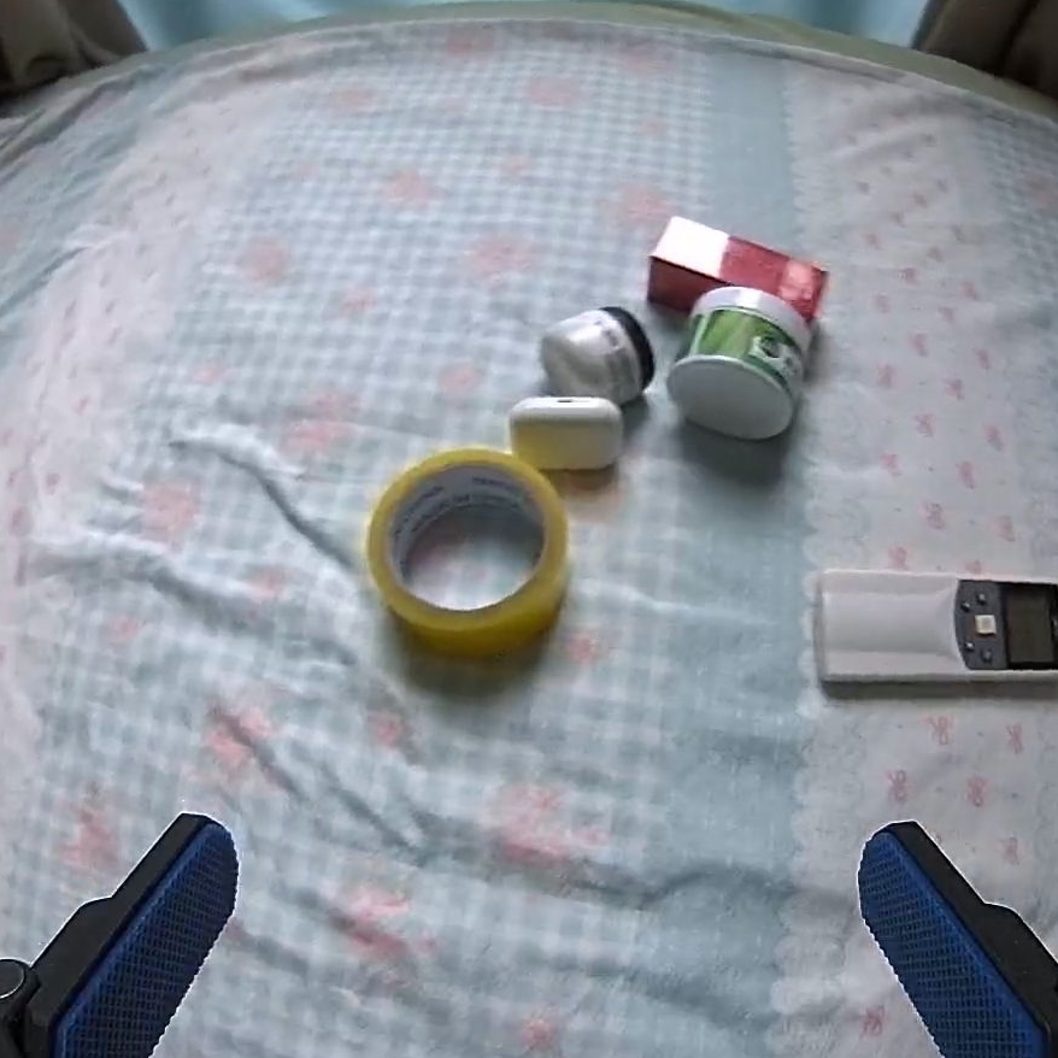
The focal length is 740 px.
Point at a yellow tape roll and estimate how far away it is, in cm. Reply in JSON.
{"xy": [474, 476], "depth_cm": 37.3}
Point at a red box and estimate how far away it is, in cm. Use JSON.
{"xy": [694, 259], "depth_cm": 39.8}
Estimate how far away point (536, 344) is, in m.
0.43
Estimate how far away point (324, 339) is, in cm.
43.6
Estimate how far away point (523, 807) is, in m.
0.34
